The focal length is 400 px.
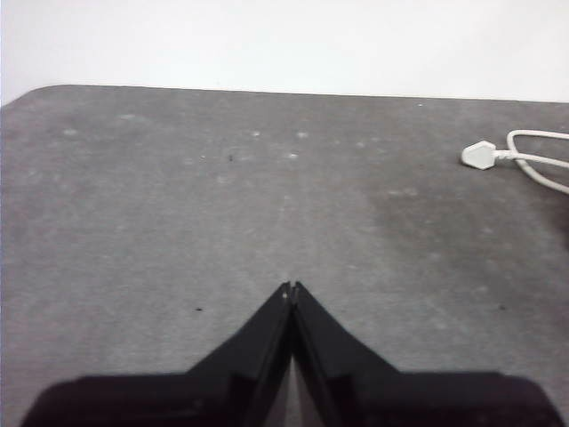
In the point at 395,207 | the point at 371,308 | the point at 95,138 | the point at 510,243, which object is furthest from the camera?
the point at 95,138

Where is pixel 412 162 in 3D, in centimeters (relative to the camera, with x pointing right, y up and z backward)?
(15.2, 6.5, -50.5)

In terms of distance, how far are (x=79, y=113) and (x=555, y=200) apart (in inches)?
24.34

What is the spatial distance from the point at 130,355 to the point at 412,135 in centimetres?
47.1

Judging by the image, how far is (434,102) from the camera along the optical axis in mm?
718

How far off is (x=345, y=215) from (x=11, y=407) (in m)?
0.29

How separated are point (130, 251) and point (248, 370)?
0.28m

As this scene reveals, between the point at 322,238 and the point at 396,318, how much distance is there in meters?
0.10

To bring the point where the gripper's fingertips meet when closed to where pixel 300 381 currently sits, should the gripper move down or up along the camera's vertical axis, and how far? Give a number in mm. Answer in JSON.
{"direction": "down", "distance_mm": 18}

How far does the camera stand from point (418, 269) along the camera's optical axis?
331 mm

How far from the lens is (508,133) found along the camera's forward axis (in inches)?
23.88

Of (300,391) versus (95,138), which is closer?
(300,391)

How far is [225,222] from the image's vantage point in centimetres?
37.1

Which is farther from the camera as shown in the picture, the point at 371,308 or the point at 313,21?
the point at 313,21

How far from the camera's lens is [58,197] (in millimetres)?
390

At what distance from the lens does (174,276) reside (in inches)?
12.14

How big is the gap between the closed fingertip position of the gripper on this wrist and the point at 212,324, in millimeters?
155

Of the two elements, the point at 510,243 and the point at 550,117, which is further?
the point at 550,117

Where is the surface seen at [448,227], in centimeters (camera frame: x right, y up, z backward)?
(15.0, -1.2, -38.6)

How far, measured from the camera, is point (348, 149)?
0.53 metres

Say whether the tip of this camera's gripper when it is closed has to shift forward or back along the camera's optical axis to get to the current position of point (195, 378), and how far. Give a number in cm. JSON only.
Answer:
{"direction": "back", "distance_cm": 7.5}

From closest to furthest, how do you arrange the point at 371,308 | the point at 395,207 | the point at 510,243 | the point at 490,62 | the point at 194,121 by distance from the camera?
the point at 371,308 < the point at 510,243 < the point at 395,207 < the point at 194,121 < the point at 490,62

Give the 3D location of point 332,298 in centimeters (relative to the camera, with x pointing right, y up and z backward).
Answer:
(3.0, -6.2, -29.8)

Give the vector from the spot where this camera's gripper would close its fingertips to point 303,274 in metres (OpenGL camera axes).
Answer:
(0.010, -0.021, -0.185)

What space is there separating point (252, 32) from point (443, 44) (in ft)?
1.06

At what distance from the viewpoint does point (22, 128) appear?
0.52 m

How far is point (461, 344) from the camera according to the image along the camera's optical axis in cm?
27.0
